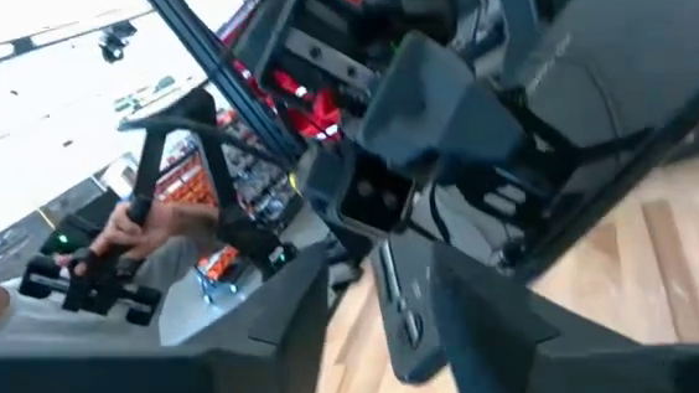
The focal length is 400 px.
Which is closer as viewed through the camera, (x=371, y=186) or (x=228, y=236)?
(x=371, y=186)

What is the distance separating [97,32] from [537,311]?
3.72 metres

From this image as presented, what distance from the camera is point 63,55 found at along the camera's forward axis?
2.92 meters

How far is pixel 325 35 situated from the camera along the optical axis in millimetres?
194

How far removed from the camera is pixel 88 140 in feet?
10.18

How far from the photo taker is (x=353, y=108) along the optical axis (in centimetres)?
19.9

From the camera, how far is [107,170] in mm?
3187

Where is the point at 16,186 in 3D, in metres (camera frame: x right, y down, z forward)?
(-2.443, -0.073, 2.923)

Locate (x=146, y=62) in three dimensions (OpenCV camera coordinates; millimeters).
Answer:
(-1608, -1061, 3180)

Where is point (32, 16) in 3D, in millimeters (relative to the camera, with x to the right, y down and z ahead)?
(-2192, -1244, 2757)

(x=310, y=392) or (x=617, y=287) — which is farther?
(x=617, y=287)

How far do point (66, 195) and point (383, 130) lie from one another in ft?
11.86

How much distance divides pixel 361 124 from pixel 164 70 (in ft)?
11.63

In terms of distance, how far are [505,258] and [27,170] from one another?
3.71 metres

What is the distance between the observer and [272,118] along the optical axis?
1.902 feet

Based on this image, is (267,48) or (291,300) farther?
(267,48)

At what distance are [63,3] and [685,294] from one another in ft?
12.12

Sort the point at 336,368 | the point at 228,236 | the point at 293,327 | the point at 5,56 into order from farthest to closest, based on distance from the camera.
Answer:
the point at 5,56 > the point at 228,236 > the point at 336,368 > the point at 293,327

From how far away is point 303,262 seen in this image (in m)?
0.09

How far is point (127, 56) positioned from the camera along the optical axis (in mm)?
3111

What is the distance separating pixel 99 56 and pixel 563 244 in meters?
3.66

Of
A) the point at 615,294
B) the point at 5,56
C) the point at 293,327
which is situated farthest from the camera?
the point at 5,56

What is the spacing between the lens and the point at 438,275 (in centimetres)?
10.0
